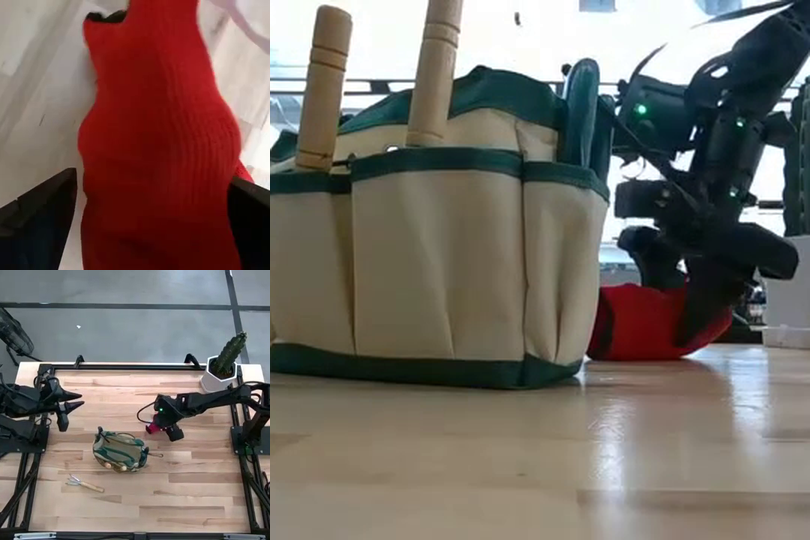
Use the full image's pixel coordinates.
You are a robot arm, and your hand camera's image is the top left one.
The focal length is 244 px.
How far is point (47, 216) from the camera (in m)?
0.072
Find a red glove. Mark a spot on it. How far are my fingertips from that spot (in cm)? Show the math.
Where the fingertips would meet: pixel (147, 176), depth ≈ 10.9 cm
Red glove: pixel (156, 135), depth ≈ 8.7 cm
Forward = object depth - fingertip depth = 8.7 - 10.9 = -2.2 cm
Right of the fingertips ≈ 0.1 cm
Down from the fingertips ≈ -1.9 cm
Total distance = √(forward² + right² + down²) = √((-2.2)² + 0.1² + (-1.9)²) = 2.9 cm
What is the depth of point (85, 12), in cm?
11.8
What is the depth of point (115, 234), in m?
0.092
